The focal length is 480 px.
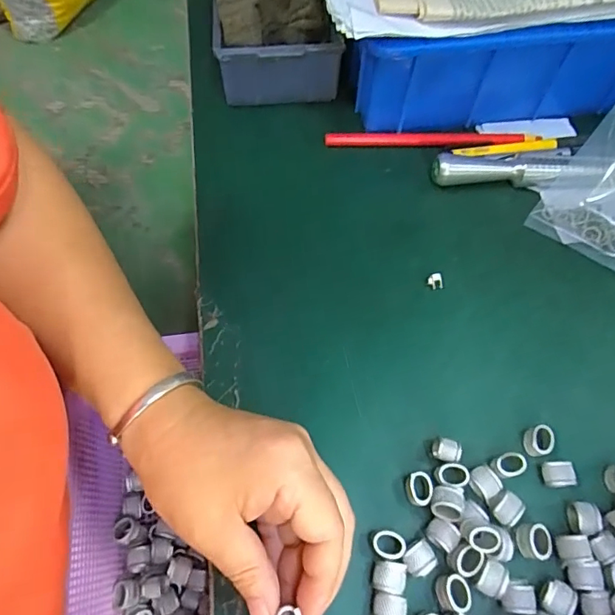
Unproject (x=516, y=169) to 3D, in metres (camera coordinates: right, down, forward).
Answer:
(0.150, -0.099, 0.347)

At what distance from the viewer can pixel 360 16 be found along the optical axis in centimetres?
29.1

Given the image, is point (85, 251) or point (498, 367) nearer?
point (85, 251)

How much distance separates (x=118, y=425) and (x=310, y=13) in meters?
0.32

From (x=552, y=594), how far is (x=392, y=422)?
11.3 centimetres

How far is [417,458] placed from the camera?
10.90 inches

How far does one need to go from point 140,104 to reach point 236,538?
1.56 metres

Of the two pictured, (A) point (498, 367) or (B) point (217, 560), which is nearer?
(B) point (217, 560)

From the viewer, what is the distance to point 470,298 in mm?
318

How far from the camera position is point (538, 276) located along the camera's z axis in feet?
1.07

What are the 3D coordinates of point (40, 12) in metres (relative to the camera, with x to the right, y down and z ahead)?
(-0.868, -0.958, 1.573)

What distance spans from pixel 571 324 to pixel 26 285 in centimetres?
31.7

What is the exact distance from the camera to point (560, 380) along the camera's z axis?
299mm

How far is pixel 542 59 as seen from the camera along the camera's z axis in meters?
0.33

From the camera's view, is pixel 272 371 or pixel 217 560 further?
pixel 272 371

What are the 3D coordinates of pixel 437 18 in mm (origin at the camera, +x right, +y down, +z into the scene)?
(78, -174, 291)

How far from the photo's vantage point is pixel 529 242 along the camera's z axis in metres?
0.34

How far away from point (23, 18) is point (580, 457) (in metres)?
2.00

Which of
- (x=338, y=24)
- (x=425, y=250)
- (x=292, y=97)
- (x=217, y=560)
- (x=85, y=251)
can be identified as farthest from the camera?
(x=292, y=97)

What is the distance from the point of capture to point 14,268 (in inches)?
9.18

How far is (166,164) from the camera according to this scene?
51.57 inches

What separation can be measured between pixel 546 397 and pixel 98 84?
168.2cm

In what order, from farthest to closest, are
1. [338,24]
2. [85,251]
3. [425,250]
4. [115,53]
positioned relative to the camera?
[115,53], [425,250], [338,24], [85,251]
